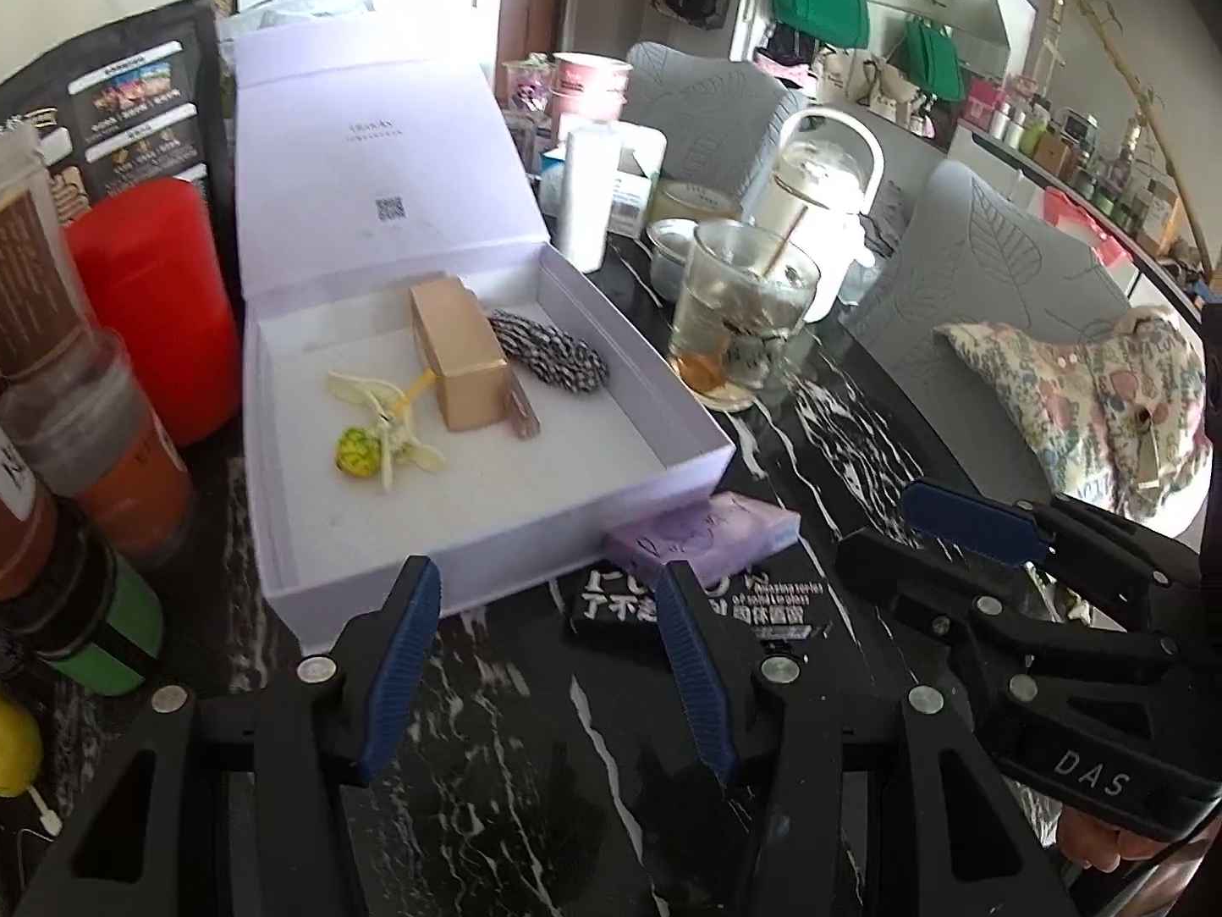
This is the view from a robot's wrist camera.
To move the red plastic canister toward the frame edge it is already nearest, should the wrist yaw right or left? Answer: right
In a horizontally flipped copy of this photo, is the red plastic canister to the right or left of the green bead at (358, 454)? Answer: right
